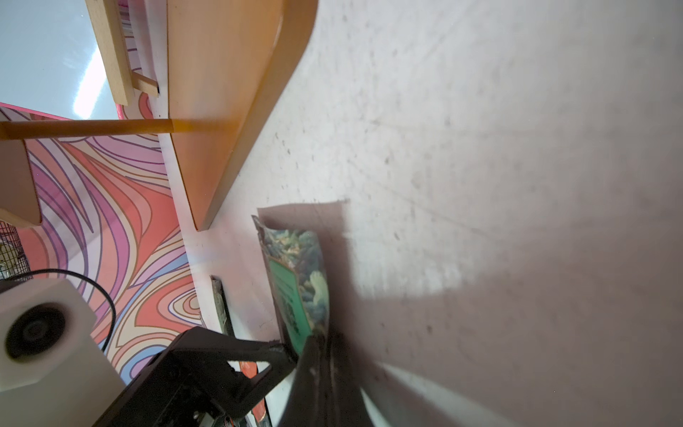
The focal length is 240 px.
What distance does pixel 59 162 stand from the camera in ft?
1.733

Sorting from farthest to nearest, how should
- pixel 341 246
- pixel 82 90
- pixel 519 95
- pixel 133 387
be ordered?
pixel 82 90 → pixel 133 387 → pixel 341 246 → pixel 519 95

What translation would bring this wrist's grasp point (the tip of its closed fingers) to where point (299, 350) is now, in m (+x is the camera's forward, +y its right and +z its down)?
(0.025, -0.016, 0.013)

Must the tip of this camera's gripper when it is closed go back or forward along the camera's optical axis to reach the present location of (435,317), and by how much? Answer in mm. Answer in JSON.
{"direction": "back", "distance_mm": 35}

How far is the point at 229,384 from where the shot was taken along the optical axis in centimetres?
16.6

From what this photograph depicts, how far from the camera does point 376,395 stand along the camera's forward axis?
0.086 metres

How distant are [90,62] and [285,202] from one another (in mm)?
430

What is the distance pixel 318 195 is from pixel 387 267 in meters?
0.035

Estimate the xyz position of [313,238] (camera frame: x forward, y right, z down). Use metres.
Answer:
(0.090, -0.006, 0.009)

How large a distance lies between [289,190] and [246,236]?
3.48 inches

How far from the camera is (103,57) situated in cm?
32.1

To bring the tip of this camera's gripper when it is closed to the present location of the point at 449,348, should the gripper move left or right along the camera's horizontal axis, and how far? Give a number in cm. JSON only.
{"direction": "right", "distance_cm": 2.9}

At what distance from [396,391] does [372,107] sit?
8.2 centimetres

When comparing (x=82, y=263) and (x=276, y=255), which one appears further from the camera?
(x=82, y=263)

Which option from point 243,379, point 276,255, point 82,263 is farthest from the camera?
point 82,263

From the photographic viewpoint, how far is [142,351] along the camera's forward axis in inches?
24.43

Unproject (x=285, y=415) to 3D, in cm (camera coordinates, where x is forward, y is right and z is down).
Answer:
(5.9, -1.1, 4.7)

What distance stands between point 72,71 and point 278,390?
18.79 inches

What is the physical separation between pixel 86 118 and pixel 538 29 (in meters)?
0.562

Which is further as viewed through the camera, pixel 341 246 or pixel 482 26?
pixel 341 246

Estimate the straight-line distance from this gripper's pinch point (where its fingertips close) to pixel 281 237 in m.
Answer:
0.047

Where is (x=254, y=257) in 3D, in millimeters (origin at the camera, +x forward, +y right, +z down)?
(172, -54, 29)

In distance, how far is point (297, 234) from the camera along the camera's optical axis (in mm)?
96

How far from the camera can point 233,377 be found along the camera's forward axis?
6.64 inches

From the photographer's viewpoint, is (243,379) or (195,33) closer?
(195,33)

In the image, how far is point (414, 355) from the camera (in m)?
0.069

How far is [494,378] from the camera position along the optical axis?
0.171ft
